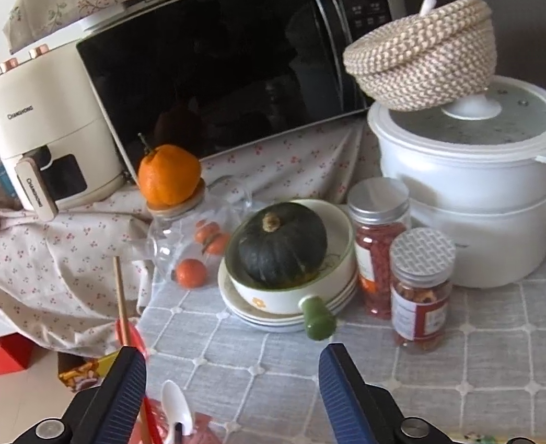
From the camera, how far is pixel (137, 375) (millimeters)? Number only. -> 103
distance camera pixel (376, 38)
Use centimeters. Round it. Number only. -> 36
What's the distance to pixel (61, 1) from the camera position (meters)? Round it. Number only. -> 0.38
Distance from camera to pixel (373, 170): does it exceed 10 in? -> Yes
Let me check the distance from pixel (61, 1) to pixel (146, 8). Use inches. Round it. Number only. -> 5
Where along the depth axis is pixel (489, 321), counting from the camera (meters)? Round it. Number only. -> 0.36
